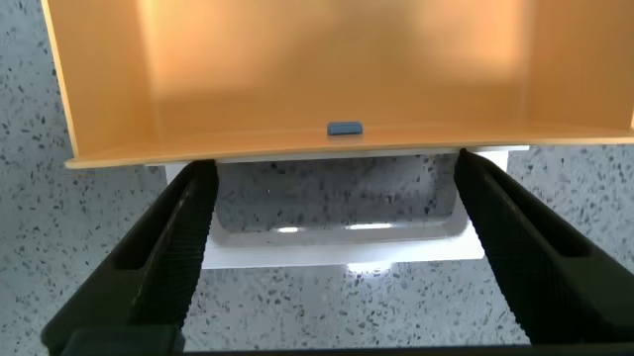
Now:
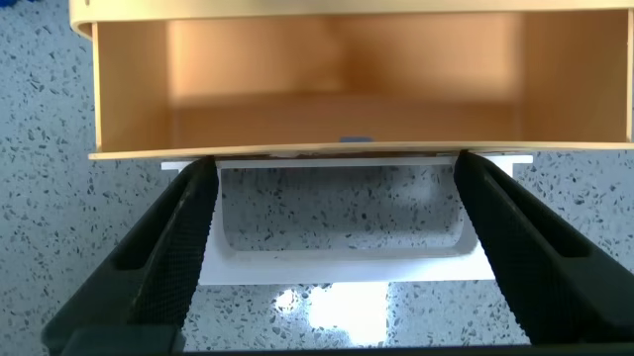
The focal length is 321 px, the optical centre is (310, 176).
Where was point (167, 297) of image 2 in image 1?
on the gripper
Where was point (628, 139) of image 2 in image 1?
moved
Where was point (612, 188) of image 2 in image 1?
out of view
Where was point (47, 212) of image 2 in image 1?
out of view
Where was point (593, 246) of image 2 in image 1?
on the gripper
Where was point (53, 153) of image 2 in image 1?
out of view
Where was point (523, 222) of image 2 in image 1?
on the gripper
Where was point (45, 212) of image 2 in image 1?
out of view
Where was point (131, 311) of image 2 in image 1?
on the gripper
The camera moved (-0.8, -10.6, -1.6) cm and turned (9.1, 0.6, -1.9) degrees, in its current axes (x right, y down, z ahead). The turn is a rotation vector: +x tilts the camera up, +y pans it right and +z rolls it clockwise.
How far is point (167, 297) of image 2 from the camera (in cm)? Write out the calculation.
Match in image 1: it moves with the camera, so can't triangulate
Estimated depth ≈ 7.7 cm
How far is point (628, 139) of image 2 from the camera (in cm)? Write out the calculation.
Match in image 1: it moved, so can't triangulate
Estimated depth ≈ 11.0 cm
